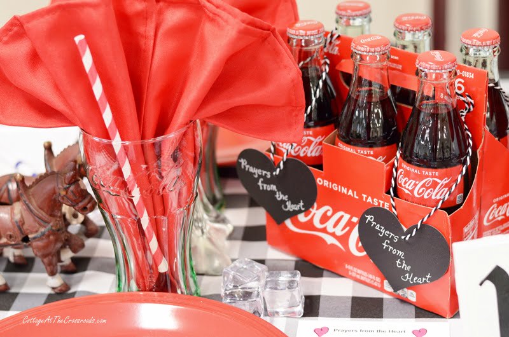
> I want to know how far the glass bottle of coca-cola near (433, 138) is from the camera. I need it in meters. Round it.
Around 0.77 m.
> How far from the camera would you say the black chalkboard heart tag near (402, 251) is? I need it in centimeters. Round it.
79 cm.
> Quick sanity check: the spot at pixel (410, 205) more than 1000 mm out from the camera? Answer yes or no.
No
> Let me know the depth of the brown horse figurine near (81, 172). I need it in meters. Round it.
It's 0.83 m away.
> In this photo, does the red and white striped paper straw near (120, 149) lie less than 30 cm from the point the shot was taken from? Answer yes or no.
No
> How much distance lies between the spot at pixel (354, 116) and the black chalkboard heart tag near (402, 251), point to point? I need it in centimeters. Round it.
My estimate is 11 cm.
